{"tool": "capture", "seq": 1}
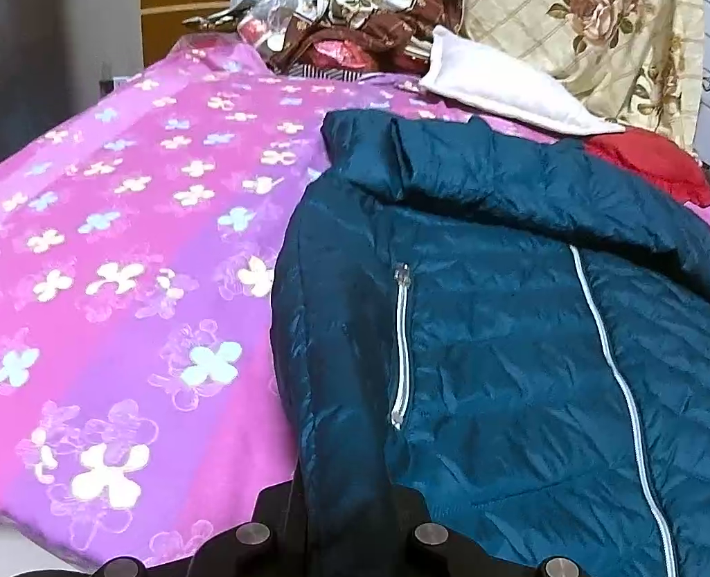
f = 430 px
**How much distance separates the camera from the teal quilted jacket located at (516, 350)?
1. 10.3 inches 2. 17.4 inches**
1

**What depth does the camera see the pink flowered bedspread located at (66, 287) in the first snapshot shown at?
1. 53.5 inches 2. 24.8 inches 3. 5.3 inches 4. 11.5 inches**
4

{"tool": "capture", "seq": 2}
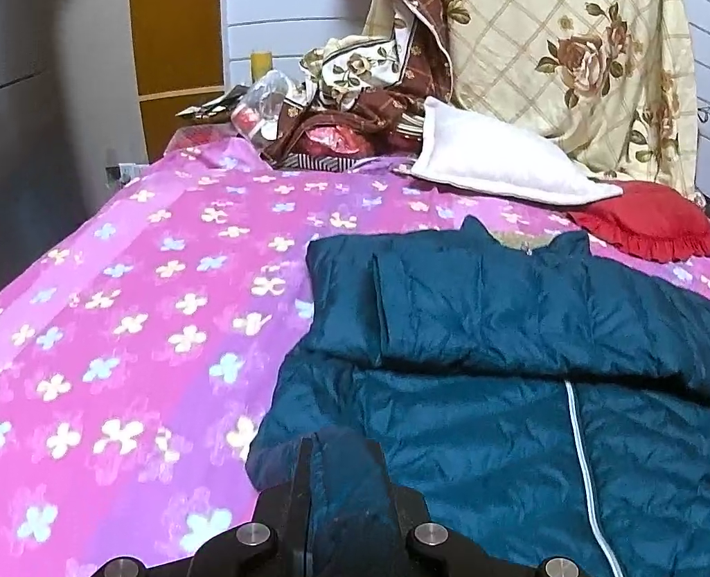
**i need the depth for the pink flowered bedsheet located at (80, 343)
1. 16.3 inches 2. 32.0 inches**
1

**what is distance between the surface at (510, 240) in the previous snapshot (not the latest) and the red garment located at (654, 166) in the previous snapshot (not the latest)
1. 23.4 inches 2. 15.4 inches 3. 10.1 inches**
1

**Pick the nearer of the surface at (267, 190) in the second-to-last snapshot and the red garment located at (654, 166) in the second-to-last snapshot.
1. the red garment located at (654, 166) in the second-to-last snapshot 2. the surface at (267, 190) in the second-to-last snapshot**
2

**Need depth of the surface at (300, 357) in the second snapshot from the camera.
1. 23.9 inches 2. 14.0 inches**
2

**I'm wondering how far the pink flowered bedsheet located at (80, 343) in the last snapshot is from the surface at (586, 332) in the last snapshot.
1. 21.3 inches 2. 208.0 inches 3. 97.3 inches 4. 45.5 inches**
1

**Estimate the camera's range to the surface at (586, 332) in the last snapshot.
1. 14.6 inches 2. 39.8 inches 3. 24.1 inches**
1

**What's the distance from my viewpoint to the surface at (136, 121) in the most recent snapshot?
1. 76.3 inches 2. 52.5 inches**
2

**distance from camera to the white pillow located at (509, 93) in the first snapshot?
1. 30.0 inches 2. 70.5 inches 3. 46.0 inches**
1

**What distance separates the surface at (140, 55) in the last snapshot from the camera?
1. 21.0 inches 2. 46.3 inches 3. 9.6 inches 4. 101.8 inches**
2

